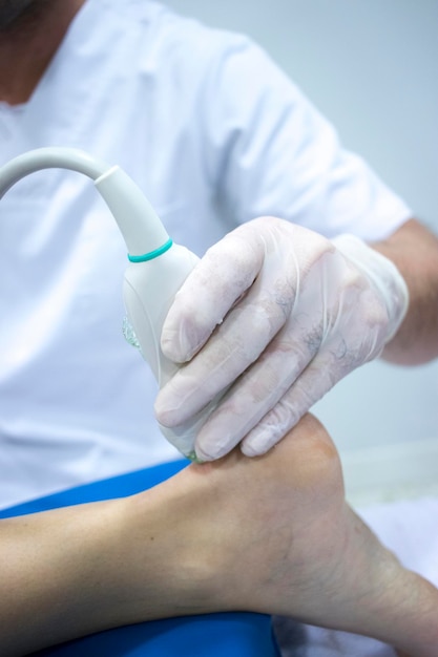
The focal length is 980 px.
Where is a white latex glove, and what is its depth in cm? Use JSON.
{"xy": [273, 331], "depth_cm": 53.6}
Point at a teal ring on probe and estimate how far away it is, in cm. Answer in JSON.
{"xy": [151, 253], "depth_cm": 48.7}
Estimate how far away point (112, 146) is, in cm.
71.9
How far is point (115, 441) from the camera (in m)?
0.708
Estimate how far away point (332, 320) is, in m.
0.566
